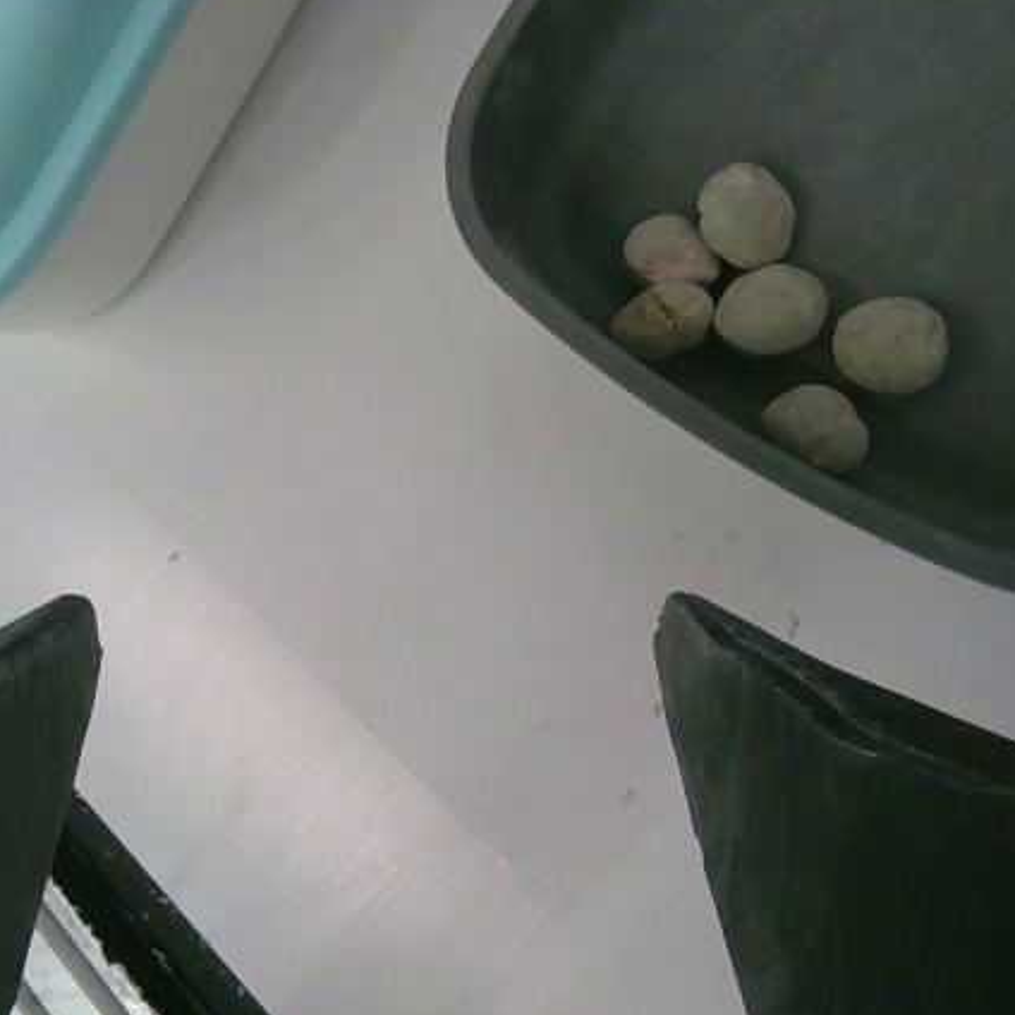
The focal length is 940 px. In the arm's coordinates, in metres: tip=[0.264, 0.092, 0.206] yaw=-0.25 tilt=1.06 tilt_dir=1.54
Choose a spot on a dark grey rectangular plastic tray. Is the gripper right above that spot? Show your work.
Dark grey rectangular plastic tray: at (939, 87)
Spot straight below the gripper: (571, 618)
Gap right in the picture ≈ 0.128 m
Gap up in the picture ≈ 0.175 m
Picture right, in the arm's axes = (cos(yaw), sin(yaw)) = (cos(-0.25), sin(-0.25)) = (0.969, -0.247)
Picture up, in the arm's axes = (-sin(yaw), cos(yaw)) = (0.247, 0.969)
Move = gap right × picture right + gap up × picture up = 0.128 × (0.969, -0.247) + 0.175 × (0.247, 0.969) = (0.167, 0.138) m
Target = tip + move = (0.264, 0.092) + (0.167, 0.138) = (0.431, 0.230) m
Length of the move = √(0.167² + 0.138²) = 0.217 m
Lined up (within 0.02 m)? 0.217 ≥ 0.02, so no
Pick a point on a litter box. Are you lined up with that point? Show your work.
Litter box: at (8, 207)
Spot straight below the gripper: (571, 618)
Gap right in the picture ≈ -0.165 m
Gap up in the picture ≈ 0.135 m
Picture right, in the arm's axes = (cos(yaw), sin(yaw)) = (cos(-0.25), sin(-0.25)) = (0.969, -0.247)
Picture up, in the arm's axes = (-sin(yaw), cos(yaw)) = (0.247, 0.969)
Move = gap right × picture right + gap up × picture up = -0.165 × (0.969, -0.247) + 0.135 × (0.247, 0.969) = (-0.127, 0.172) m
Target = tip + move = (0.264, 0.092) + (-0.127, 0.172) = (0.137, 0.264) m
Length of the move = √((-0.127)² + 0.172²) = 0.214 m
Lined up (within 0.02 m)? 0.214 ≥ 0.02, so no
